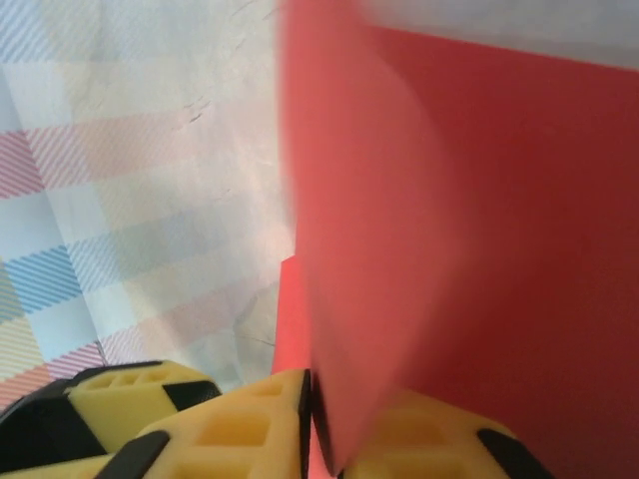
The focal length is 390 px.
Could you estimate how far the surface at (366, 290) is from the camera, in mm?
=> 84 mm.
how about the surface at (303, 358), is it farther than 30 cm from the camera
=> No.
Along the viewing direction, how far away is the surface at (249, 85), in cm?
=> 9.9 cm.
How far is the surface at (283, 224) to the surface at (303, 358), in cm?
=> 4.1 cm.
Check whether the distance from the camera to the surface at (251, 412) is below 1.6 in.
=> No.
